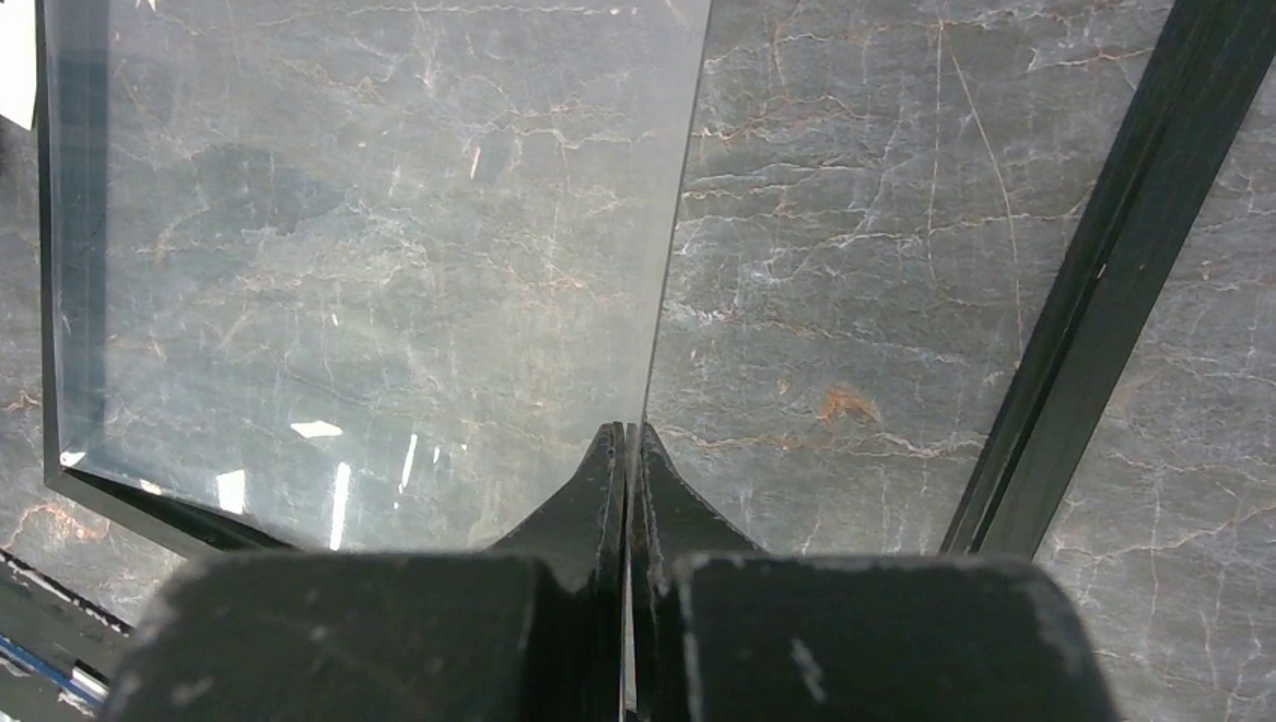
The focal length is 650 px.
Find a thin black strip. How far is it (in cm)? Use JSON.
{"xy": [1216, 45], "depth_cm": 17.1}
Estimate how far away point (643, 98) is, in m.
0.221
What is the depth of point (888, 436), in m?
0.218
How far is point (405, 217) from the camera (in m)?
0.260
